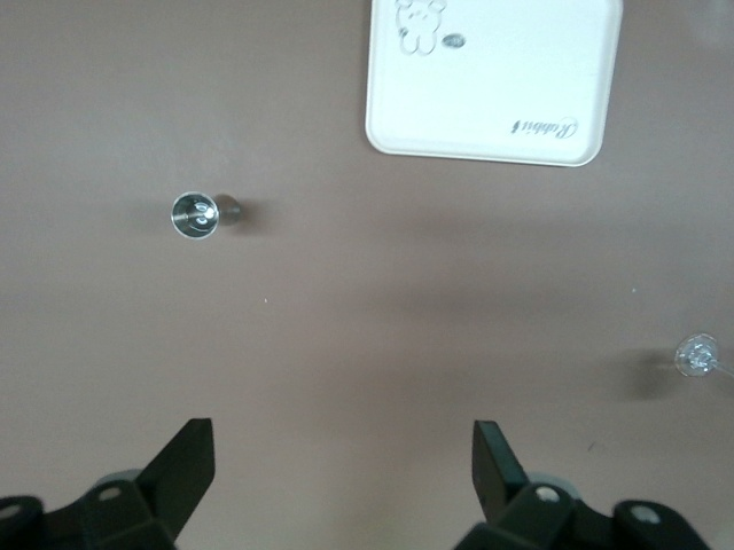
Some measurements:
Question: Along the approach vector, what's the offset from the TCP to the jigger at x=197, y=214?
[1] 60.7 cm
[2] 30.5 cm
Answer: 2

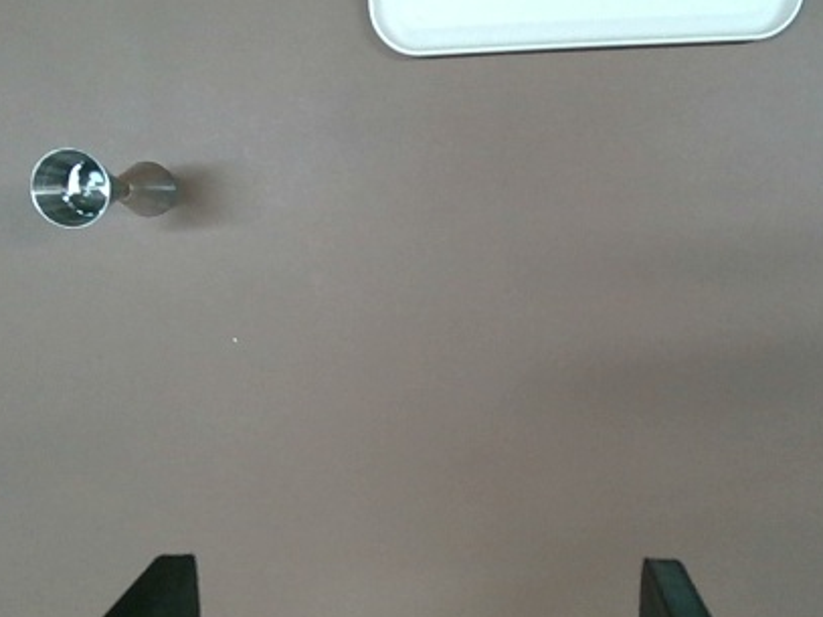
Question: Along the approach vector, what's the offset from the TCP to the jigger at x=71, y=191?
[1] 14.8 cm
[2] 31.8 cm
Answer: 2

